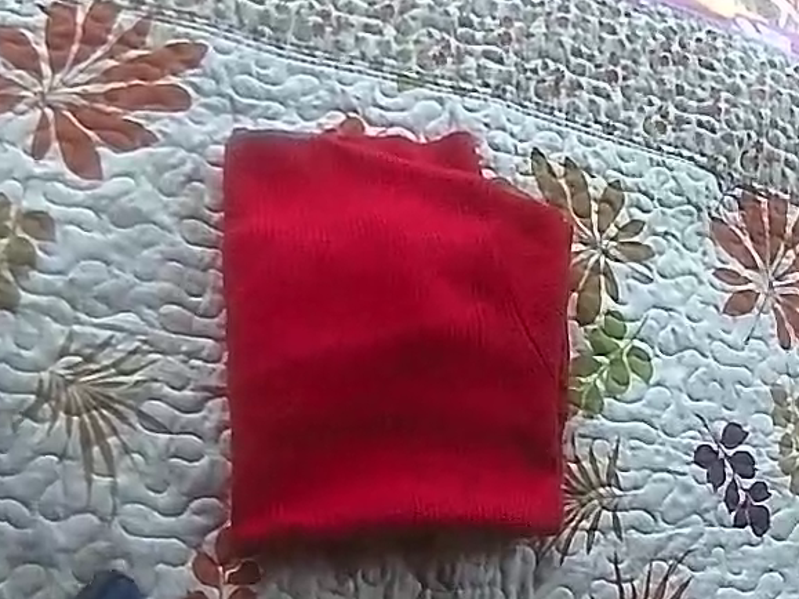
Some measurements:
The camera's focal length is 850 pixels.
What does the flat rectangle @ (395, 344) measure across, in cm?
Probably around 23.3 centimetres.
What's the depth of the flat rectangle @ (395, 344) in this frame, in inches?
21.1 inches, roughly.
